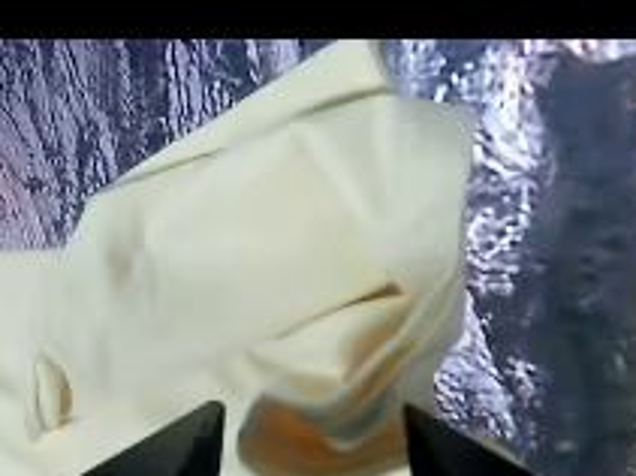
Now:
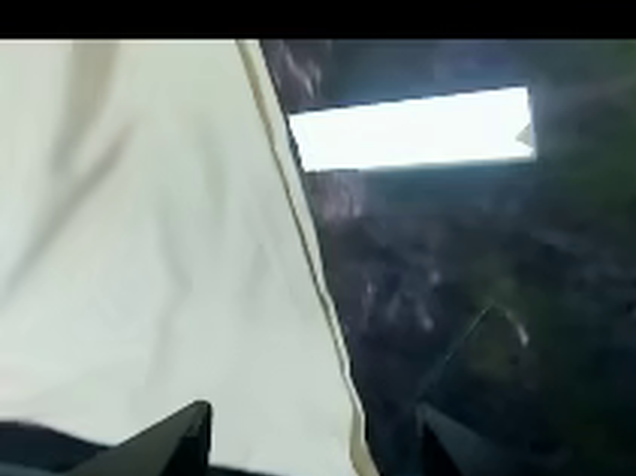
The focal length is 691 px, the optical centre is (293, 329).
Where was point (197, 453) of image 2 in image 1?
on the gripper
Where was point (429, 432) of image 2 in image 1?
on the gripper
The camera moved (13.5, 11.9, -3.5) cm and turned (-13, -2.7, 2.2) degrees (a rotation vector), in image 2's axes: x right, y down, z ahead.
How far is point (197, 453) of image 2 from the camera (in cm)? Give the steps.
Same point in image 1: it moves with the camera, so can't triangulate
Depth by eye ≈ 15.3 cm
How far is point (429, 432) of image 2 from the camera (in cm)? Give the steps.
Same point in image 1: it moves with the camera, so can't triangulate
Depth by eye ≈ 15.1 cm
